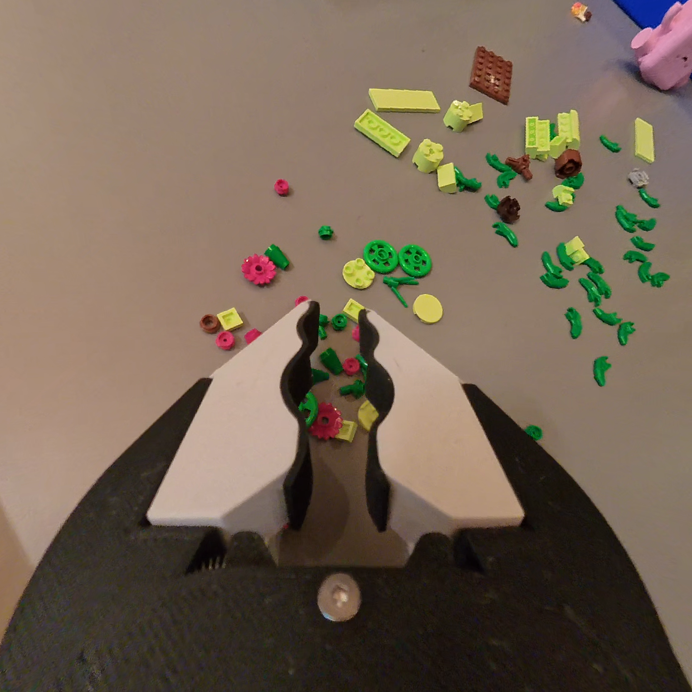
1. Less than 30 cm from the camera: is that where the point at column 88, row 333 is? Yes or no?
yes
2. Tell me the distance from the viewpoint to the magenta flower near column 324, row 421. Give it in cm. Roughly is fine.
around 15 cm
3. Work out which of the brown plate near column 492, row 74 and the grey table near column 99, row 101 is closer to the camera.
the grey table
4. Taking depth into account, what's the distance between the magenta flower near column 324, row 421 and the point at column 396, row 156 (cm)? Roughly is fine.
around 16 cm
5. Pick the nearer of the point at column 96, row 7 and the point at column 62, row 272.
the point at column 62, row 272
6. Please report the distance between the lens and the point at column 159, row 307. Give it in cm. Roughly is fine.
around 15 cm
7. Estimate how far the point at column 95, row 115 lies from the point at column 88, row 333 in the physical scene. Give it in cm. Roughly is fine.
around 11 cm
